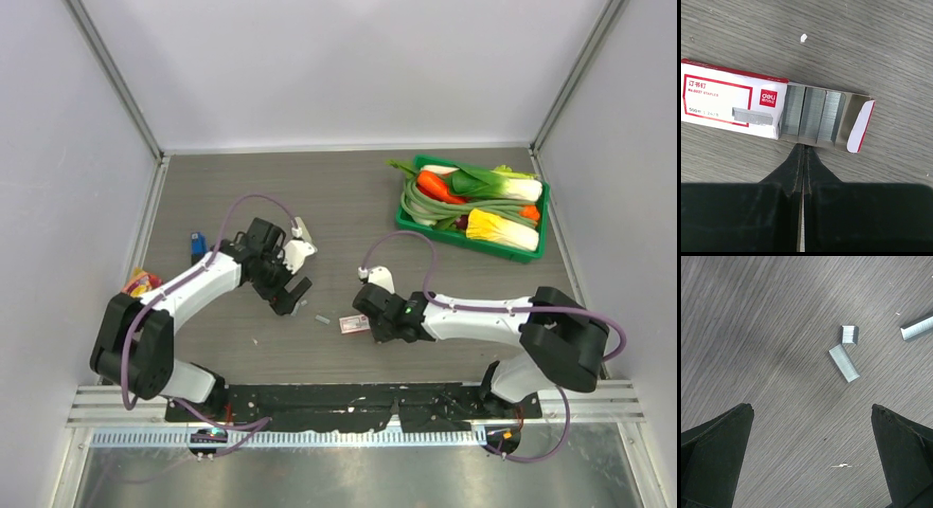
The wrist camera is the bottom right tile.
How deep is the staples at (x=845, y=362) relative to the fingertips, in the gripper's pointing direction?
About 4.4 centimetres.
What side-to-side motion aligns the claw with the staples at (x=845, y=362)?
2.8 centimetres to the right or so.
